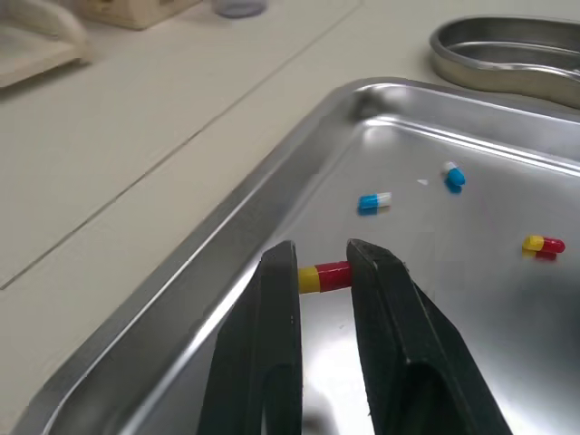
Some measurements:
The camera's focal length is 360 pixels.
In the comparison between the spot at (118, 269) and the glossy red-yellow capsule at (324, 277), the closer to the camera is the glossy red-yellow capsule at (324, 277).
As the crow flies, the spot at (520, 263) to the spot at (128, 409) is 18 cm.
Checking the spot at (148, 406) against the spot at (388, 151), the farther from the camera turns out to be the spot at (388, 151).
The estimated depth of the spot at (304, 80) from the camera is 30 cm.
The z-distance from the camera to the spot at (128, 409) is 12 cm.
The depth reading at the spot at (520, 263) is 17 cm.
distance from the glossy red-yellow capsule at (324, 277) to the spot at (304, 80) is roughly 25 cm
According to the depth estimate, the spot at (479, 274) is 17 cm from the camera.
